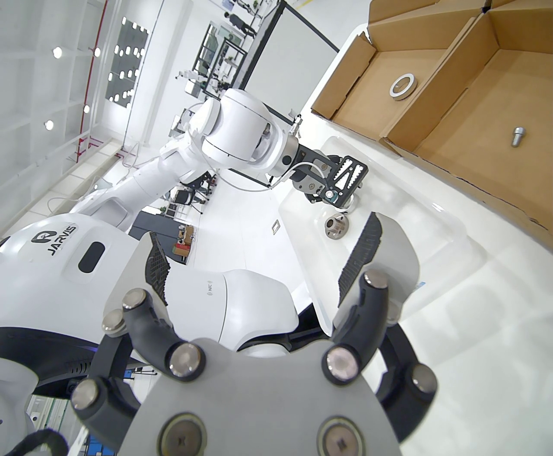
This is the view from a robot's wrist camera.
Q1. How far into the scene is the bushing, counting from the camera (cm)? Just the number.
A1. 41.4

Q2. To grasp the bushing, what opening width is needed (cm)? Just the number.
A2. 4.8

